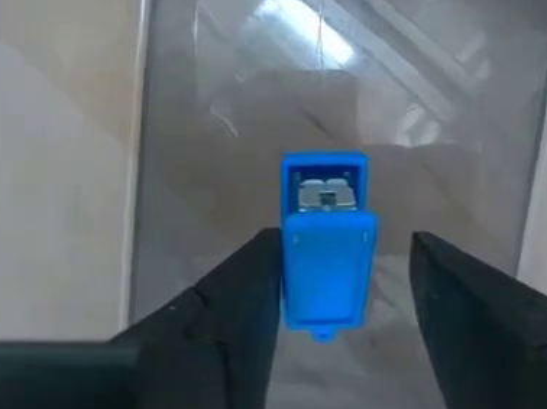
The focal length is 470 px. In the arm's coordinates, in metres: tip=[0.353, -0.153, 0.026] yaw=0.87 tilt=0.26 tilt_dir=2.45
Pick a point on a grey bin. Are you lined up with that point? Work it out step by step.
Grey bin: pixel (345, 96)
Where the gripper would land: (349, 248)
Gap right in the image ≈ 0.002 m
Gap up in the image ≈ 0.037 m
Image right, in the arm's axes = (cos(yaw), sin(yaw)) = (cos(0.87), sin(0.87)) = (0.645, 0.764)
Image up, in the arm's axes = (-sin(yaw), cos(yaw)) = (-0.764, 0.645)
Move = gap right × image right + gap up × image up = 0.002 × (0.645, 0.764) + 0.037 × (-0.764, 0.645) = (-0.027, 0.025) m
Target = tip + move = (0.353, -0.153) + (-0.027, 0.025) = (0.326, -0.128) m
Length of the move = √((-0.027)² + 0.025²) = 0.037 m
Lined up (within 0.02 m)? 0.037 ≥ 0.02, so no
